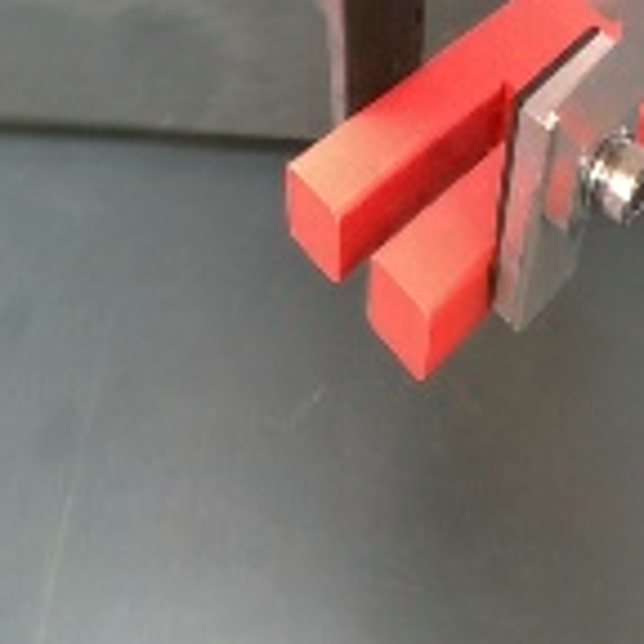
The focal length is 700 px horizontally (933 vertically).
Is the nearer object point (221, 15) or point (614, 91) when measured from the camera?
point (614, 91)

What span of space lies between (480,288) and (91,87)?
0.709 feet

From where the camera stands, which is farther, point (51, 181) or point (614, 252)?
point (51, 181)

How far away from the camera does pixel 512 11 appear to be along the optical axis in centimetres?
17.4

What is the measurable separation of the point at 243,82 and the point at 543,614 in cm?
19.2

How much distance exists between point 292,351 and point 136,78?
4.47 inches

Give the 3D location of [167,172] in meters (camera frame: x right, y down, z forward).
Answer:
(-0.063, -0.046, 0.299)

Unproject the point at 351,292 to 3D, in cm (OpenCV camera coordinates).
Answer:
(1.1, -0.8, 26.5)

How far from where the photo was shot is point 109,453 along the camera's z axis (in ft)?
0.787

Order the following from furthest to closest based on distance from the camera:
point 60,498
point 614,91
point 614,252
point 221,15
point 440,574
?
point 221,15 > point 614,252 > point 60,498 > point 440,574 > point 614,91

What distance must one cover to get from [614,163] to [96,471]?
18.4 cm

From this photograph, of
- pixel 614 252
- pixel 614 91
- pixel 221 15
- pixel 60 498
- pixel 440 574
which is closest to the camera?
pixel 614 91

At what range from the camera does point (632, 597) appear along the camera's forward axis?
8.07 inches

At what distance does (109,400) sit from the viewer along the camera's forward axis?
0.249 meters

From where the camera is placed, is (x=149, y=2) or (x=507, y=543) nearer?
(x=507, y=543)

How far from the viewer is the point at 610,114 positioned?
11.0 cm

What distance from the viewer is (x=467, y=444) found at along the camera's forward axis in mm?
233

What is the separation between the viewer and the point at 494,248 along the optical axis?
0.135 meters

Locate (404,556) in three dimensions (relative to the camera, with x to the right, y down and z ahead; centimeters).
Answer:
(2.6, 5.5, 21.6)

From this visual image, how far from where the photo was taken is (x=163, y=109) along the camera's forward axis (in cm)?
29.8

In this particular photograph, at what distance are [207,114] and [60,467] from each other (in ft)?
0.399

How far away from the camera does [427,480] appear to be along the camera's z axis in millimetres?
227
